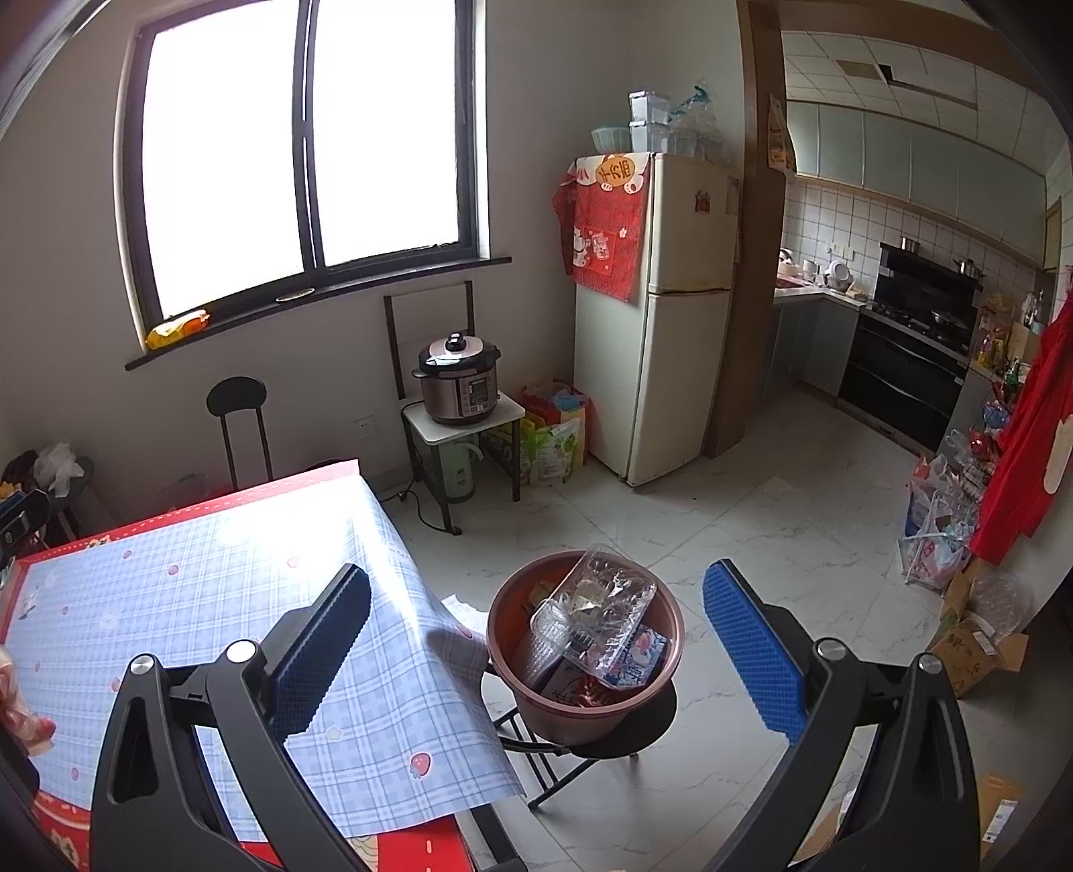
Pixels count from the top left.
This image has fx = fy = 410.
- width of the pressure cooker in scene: 0.9 feet
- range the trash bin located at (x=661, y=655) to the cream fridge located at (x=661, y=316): 3.9 feet
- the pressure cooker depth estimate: 4.4 feet
